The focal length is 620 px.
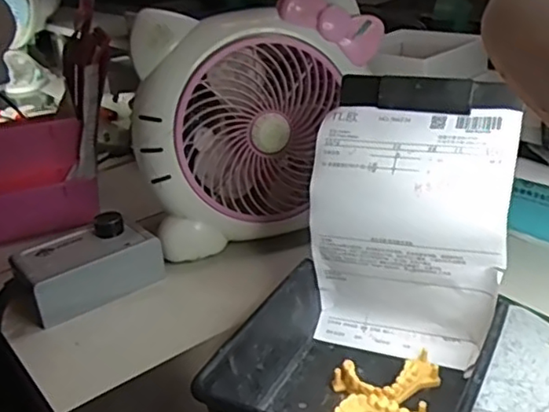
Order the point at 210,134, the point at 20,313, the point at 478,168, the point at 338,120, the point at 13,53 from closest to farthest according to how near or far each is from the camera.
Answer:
the point at 478,168 → the point at 338,120 → the point at 20,313 → the point at 210,134 → the point at 13,53

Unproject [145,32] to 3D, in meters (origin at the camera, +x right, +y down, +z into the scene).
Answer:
(-0.122, -0.164, 0.586)

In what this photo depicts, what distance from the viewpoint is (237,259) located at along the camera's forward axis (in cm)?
67.0

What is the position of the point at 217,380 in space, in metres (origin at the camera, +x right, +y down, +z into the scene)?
(-0.037, 0.114, 0.406)

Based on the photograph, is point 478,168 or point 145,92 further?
point 145,92

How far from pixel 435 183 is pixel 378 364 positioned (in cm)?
15.0

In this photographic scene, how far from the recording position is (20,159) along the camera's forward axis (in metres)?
0.662

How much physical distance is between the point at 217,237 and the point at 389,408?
289 mm

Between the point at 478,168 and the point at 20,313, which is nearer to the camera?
the point at 478,168

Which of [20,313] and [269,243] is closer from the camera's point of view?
[20,313]

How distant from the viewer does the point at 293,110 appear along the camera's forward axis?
65.1 cm

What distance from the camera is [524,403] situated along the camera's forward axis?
1.479 ft

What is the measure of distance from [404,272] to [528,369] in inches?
4.72

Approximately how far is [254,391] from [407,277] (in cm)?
14.6

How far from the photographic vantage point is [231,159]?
652mm

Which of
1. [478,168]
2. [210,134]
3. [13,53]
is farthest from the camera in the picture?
[13,53]

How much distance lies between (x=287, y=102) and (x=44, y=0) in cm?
103.4

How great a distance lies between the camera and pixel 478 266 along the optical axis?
452mm

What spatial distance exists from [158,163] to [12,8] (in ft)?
3.274

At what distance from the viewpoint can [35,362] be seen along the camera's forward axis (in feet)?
1.885

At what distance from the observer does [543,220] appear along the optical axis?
2.171ft

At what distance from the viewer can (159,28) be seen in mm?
591

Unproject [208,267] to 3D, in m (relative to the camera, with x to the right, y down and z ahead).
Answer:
(-0.070, 0.066, 0.661)
